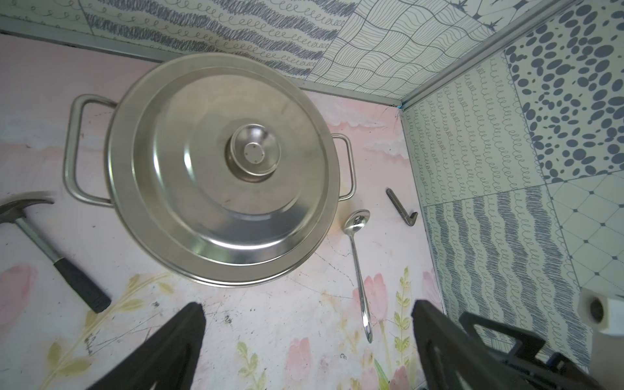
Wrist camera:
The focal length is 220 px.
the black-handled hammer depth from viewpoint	29.1 cm
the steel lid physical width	26.5 cm
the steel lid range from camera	23.7 cm
